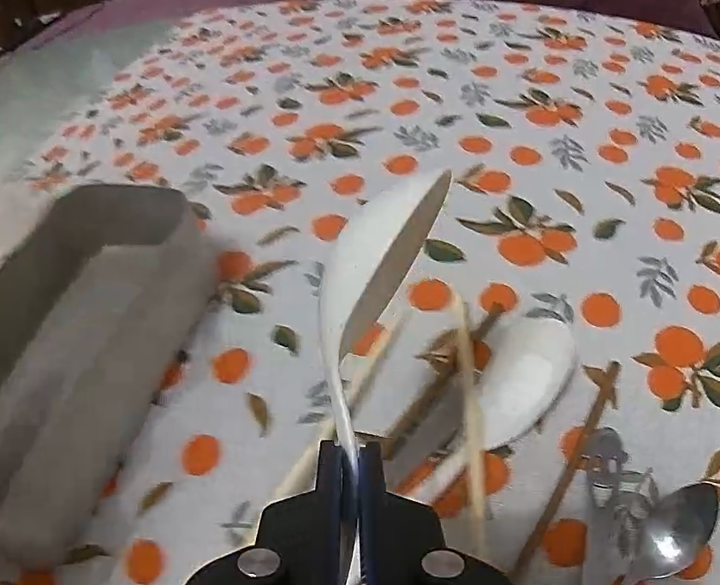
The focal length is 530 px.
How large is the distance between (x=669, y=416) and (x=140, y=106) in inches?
20.35

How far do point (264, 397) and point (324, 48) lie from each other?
382mm

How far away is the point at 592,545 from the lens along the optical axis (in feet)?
0.573

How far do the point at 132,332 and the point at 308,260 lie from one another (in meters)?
0.108

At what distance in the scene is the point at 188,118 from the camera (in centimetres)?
43.7

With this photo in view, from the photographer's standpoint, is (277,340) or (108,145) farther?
(108,145)

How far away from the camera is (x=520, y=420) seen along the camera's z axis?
0.208m

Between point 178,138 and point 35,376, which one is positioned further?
point 178,138

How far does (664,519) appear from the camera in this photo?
0.530 feet

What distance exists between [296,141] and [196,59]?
10.05 inches

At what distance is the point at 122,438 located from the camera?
23.2cm

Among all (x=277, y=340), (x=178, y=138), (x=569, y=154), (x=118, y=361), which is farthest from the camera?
(x=178, y=138)

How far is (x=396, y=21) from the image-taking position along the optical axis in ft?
1.669

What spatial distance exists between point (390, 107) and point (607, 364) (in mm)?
257

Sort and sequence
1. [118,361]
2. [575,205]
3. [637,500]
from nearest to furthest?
[637,500], [118,361], [575,205]

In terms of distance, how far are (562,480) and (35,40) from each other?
5.949ft

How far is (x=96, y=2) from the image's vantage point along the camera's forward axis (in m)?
1.449

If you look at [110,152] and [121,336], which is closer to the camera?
[121,336]

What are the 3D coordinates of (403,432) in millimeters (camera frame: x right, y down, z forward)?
(19, 60, 220)

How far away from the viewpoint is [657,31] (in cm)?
44.7

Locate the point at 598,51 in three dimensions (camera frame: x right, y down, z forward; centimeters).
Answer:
(22.2, -22.8, 42.1)

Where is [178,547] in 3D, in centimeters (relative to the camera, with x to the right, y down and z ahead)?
(-7.9, 11.0, 20.0)

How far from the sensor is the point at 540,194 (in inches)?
11.94
